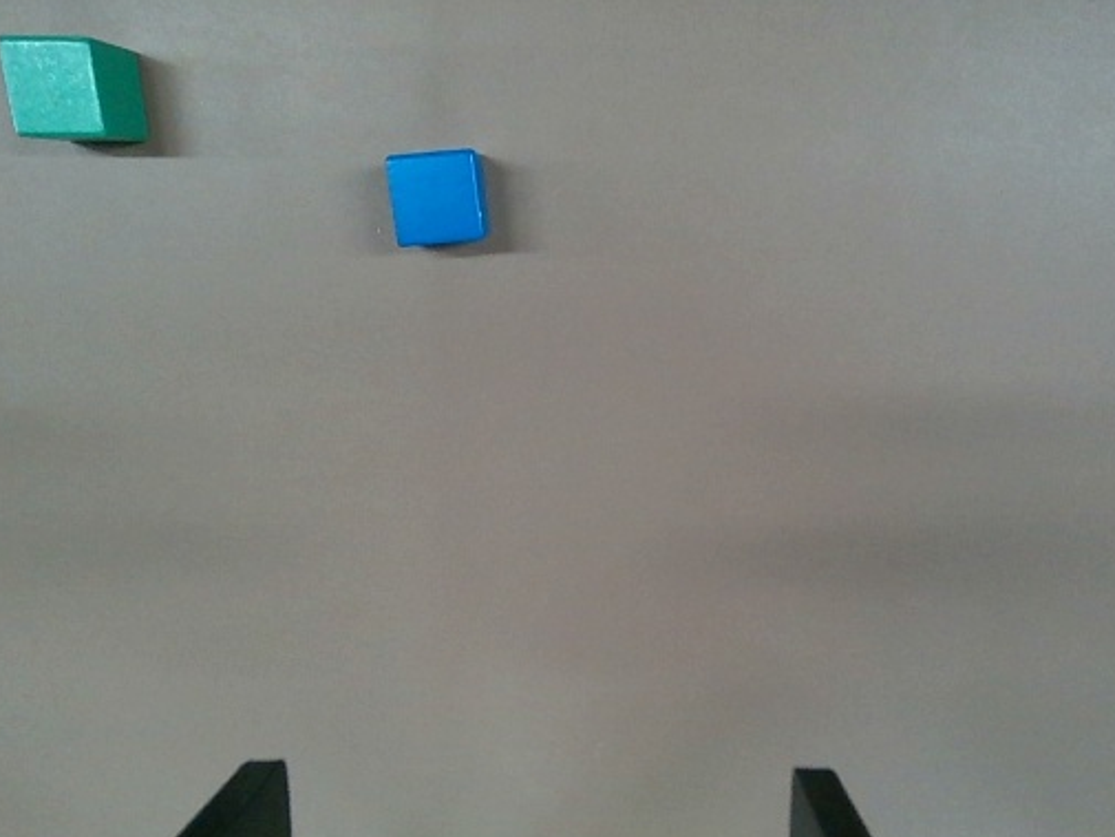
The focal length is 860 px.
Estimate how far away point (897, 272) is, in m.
0.537
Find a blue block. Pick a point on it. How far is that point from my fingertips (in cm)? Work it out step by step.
Where the fingertips would meet: at (549, 787), depth ≈ 16.4 cm
Blue block: at (436, 186), depth ≈ 46.8 cm
Ahead = object depth - fingertip depth = 46.8 - 16.4 = 30.4 cm
Right of the fingertips ≈ -8.3 cm
Down from the fingertips ≈ -21.9 cm
Straight-line distance = sqrt(ahead^2 + right^2 + down^2) = sqrt(30.4^2 + (-8.3)^2 + (-21.9)^2) = 38.4 cm
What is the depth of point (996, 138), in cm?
51.4
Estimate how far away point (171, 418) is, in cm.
55.3
